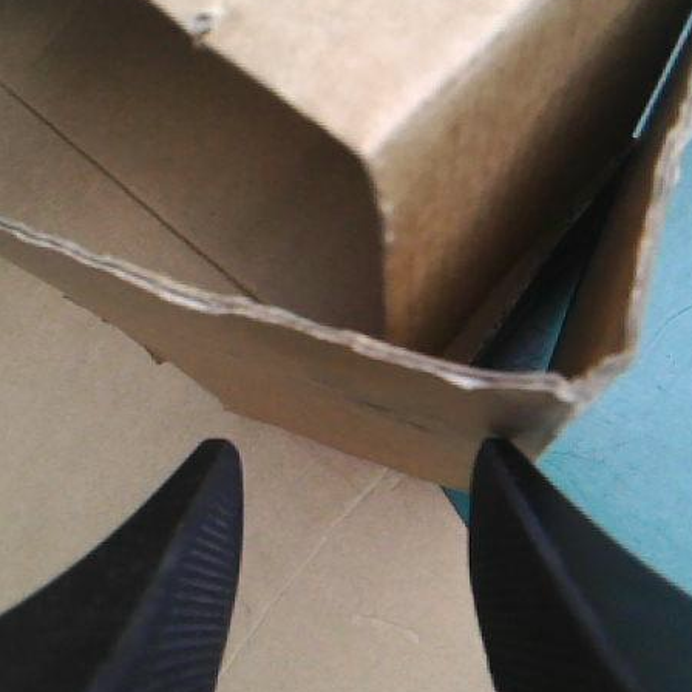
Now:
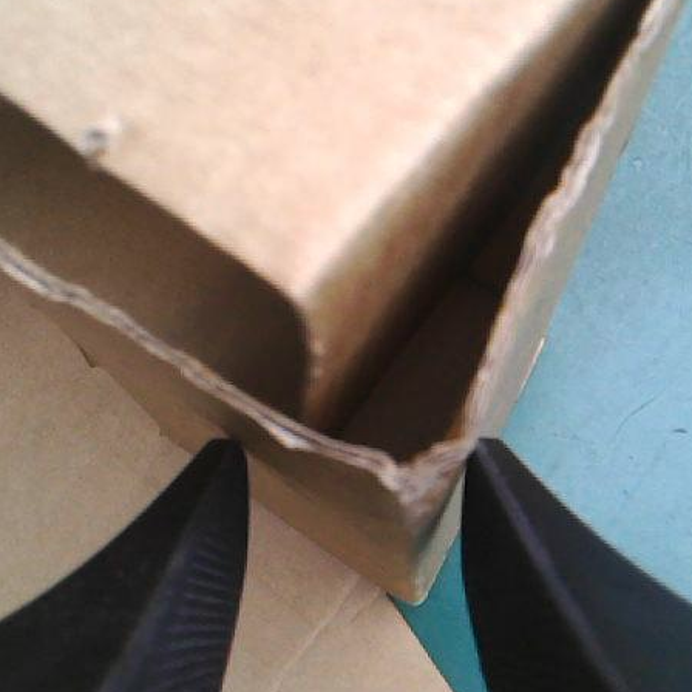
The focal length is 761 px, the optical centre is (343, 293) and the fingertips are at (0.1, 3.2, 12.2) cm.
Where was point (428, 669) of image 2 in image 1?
[460, 532]
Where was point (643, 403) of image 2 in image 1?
[685, 307]
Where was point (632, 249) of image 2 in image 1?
[689, 160]
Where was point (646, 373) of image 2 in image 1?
[691, 278]
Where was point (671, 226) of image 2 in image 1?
out of view
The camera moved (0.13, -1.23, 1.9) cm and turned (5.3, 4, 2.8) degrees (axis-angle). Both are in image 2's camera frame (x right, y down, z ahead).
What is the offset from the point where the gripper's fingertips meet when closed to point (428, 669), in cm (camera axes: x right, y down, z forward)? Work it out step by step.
Match in image 1: (460, 532)
Lens distortion: small
Without the rotation = (460, 532) rotated by (-5.3, -4, -2.8) degrees = (423, 604)
Parallax in y = 604 - 669 = -65 px
Pixels from centre = 604 - 293 = 311 px
Depth = (focal length * move down - pixels from centre * move ahead) / parallax = (761 * (-1.23) - 311 * 1.9) / (-65) = (-936.03 - 590.9) / (-65) = -1526.93 / (-65) = 23.5 cm
Right of the camera = (x - centre x) * depth / focal length = (428 - 343) * 23.5 / 761 = 2.6 cm
Down from the camera = (y - centre y) * depth / focal length = (669 - 293) * 23.5 / 761 = 11.6 cm
From the fingertips = (right, down, depth) - fingertips = (2.6, 11.6, 23.5) - (0.1, 3.2, 12.2) = (2.5, 8.4, 11.3) cm
Would closing now pinch that exact spot? no
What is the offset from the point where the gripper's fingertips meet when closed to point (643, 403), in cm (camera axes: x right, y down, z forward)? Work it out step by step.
Match in image 1: (685, 307)
Lens distortion: small
Without the rotation = (685, 307) rotated by (-5.3, -4, -2.8) degrees = (626, 361)
Parallax in y = 361 - 403 = -42 px
Pixels from centre = 361 - 293 = 68 px
Depth = (focal length * move down - pixels from centre * move ahead) / parallax = (761 * (-1.23) - 68 * 1.9) / (-42) = (-936.03 - 129.2) / (-42) = -1065.23 / (-42) = 25.4 cm
Right of the camera = (x - centre x) * depth / focal length = (643 - 343) * 25.4 / 761 = 10.0 cm
Down from the camera = (y - centre y) * depth / focal length = (403 - 293) * 25.4 / 761 = 3.7 cm
From the fingertips = (right, down, depth) - fingertips = (10.0, 3.7, 25.4) - (0.1, 3.2, 12.2) = (9.9, 0.5, 13.2) cm
Would closing now pinch that exact spot? no
